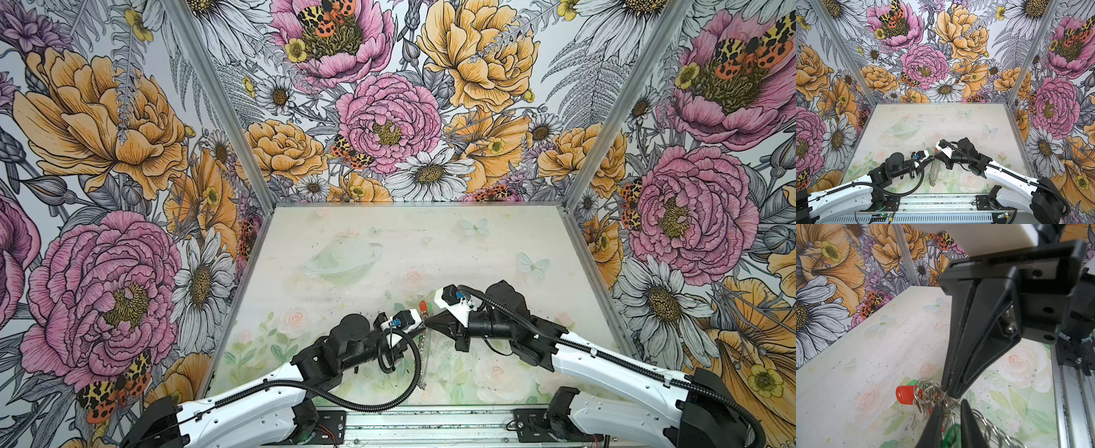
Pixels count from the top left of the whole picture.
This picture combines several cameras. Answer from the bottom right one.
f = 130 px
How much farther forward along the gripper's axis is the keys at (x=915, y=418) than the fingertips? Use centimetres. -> Around 10.5 cm
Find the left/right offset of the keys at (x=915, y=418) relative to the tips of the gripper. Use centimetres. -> Left 7.3 cm
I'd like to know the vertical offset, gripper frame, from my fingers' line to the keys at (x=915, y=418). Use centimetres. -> Down 17.5 cm
